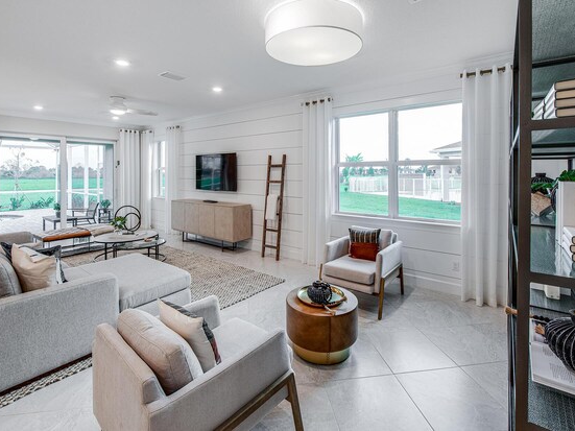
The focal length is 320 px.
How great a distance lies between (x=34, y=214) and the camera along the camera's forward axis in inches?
268

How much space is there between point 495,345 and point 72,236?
5.82 m

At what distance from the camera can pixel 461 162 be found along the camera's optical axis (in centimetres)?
360

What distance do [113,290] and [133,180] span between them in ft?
20.1

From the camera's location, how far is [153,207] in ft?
26.5

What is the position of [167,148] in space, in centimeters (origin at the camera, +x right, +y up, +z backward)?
(-277, 154, -732)

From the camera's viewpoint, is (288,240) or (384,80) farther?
(288,240)

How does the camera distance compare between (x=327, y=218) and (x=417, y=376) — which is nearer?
(x=417, y=376)

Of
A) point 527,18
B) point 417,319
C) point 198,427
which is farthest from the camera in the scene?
point 417,319

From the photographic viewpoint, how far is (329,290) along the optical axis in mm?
2408

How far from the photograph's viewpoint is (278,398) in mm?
1555

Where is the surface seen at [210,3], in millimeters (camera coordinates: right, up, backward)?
(-575, 1580, -2364)

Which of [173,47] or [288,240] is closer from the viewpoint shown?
[173,47]

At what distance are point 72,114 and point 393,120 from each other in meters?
6.28

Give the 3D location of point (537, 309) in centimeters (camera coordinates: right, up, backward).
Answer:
(94, -35, -118)

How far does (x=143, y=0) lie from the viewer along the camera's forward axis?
91.6 inches

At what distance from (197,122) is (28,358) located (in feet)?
18.4

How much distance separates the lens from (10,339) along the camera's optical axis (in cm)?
198

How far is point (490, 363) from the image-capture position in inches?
91.9

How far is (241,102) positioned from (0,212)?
17.1 ft

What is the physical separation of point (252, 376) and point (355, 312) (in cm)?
114

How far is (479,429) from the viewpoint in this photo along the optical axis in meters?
1.73

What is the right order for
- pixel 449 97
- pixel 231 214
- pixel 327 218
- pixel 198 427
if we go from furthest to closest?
pixel 231 214 → pixel 327 218 → pixel 449 97 → pixel 198 427
